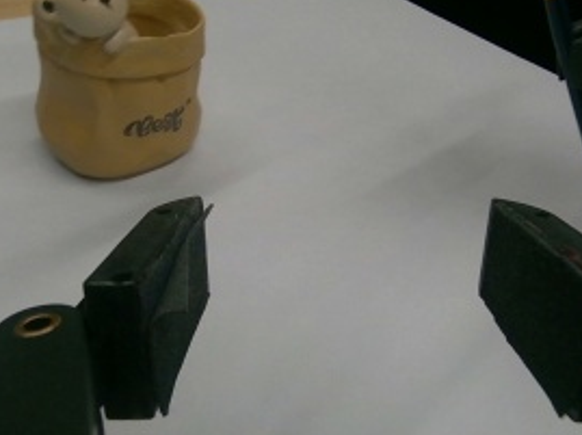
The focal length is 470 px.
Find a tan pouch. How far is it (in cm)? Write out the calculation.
Pixel: (117, 100)
Opposite edges: (39, 83), (196, 78)
Apparent size = √((196 − 39)² + (83 − 78)²) = 157 px
Real size ≈ 7.4 cm
Depth = focal length × real size ÷ apparent size = 470 × 7.4 ÷ 157 = 22.2 cm
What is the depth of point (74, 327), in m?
0.07
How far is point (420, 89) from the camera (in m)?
0.42
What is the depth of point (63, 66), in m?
0.21
